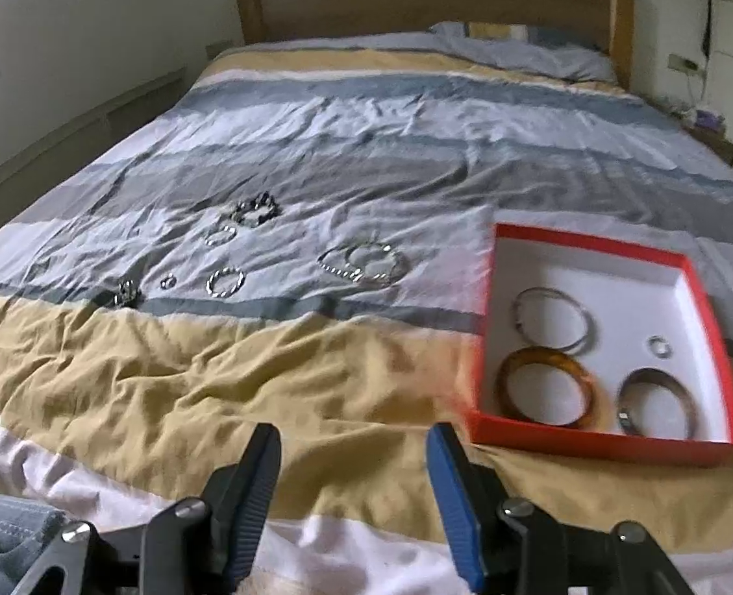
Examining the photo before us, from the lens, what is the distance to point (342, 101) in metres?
0.92

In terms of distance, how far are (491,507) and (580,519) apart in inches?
6.71

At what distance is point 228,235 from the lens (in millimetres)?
446

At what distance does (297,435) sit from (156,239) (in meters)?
0.35

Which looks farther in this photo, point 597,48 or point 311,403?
point 597,48

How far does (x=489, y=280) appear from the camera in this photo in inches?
11.73

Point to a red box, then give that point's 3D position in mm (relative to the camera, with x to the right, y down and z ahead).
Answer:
(607, 444), at (147, 86, 197)

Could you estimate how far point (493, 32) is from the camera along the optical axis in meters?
1.36

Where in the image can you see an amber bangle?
(545, 386)

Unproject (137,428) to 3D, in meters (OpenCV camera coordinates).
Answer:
(-0.162, 0.091, 0.239)

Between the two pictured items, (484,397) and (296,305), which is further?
(296,305)

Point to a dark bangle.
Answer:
(657, 402)

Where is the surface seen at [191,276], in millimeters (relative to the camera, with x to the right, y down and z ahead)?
(-183, -24, 390)

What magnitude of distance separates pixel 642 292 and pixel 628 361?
0.308ft

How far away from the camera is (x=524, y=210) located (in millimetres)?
436

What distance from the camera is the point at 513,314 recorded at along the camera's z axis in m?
0.32

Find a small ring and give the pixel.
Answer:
[660,347]

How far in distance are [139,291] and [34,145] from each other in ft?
4.46

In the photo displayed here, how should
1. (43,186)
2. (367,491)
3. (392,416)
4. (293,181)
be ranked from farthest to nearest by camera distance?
(43,186), (293,181), (392,416), (367,491)

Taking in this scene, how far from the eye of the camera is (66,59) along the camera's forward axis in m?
1.07

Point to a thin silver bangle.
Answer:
[555, 320]

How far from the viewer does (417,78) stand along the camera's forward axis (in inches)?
42.44
